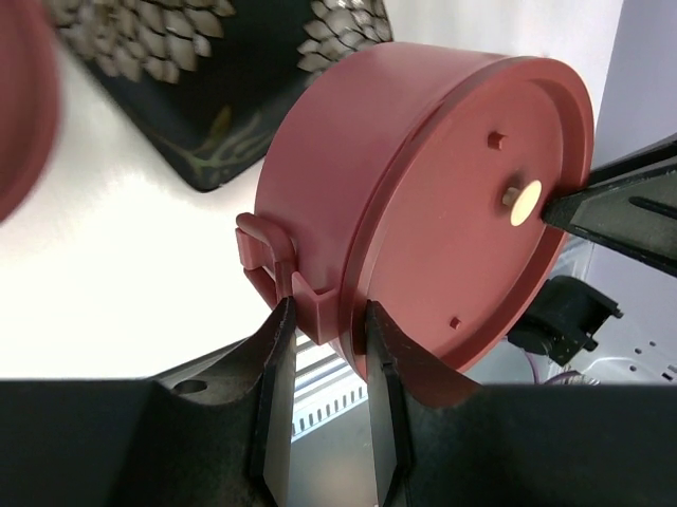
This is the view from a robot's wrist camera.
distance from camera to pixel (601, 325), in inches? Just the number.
16.2
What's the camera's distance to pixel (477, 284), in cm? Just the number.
20.4
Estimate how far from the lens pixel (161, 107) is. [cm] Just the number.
24.5
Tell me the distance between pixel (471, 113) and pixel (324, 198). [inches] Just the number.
2.2
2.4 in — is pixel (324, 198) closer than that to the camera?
No
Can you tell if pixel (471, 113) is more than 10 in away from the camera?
No
